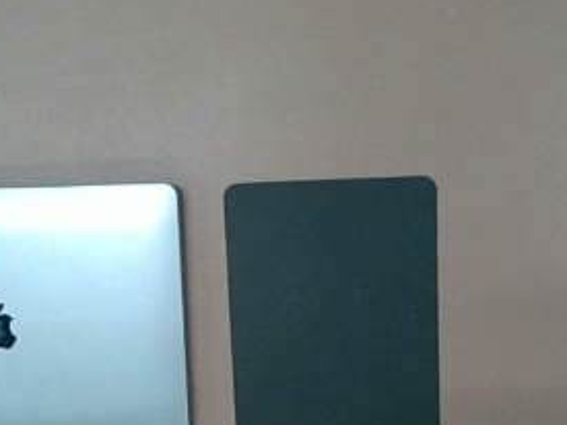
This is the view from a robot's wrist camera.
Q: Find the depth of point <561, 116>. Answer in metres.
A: It's roughly 0.609 metres from the lens.
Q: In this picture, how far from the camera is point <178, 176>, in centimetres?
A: Estimated at 63.2 centimetres.
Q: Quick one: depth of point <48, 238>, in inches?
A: It's about 24.9 inches away.
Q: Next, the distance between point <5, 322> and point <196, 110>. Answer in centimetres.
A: Somewhere around 22.6 centimetres.
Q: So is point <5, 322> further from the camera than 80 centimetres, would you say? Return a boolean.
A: false
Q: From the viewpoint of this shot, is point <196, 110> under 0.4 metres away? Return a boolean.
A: false
